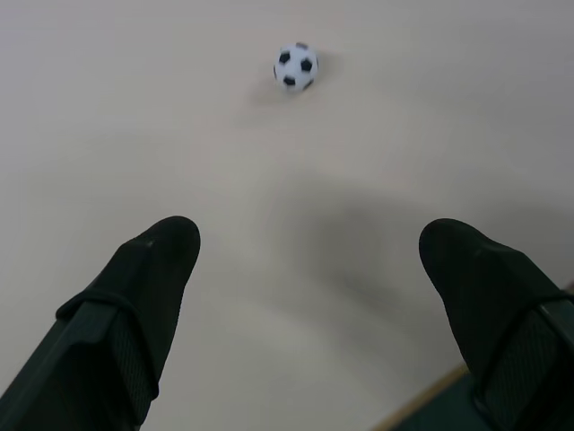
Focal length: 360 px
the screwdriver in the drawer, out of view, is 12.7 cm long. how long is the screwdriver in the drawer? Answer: the screwdriver in the drawer is 12.7 cm long.
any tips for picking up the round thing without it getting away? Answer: close the fingers slowly and evenly around its middle so it doesn't roll off.
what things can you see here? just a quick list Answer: a mini soccer ball, two dark gripper fingers, a pale surface
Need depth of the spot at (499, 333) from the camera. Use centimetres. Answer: roughly 6.8 centimeters
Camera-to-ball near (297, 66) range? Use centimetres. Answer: roughly 18.6 centimeters
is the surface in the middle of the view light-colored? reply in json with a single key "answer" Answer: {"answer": "yes"}
